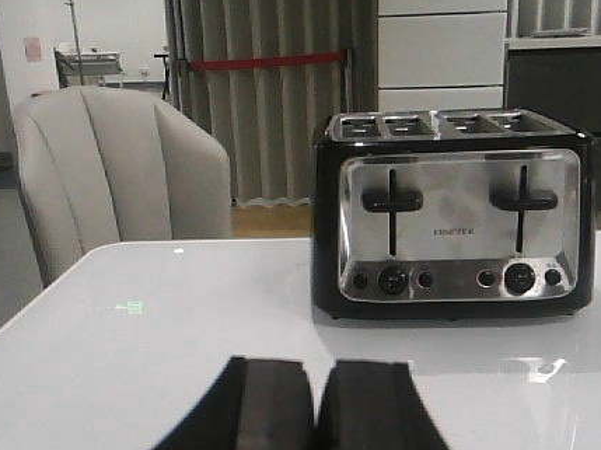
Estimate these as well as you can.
The true width of the toaster at pixel (453, 212) is twenty-five centimetres.
In this image, the depth of the toaster at pixel (453, 212) is roughly sixty-two centimetres.
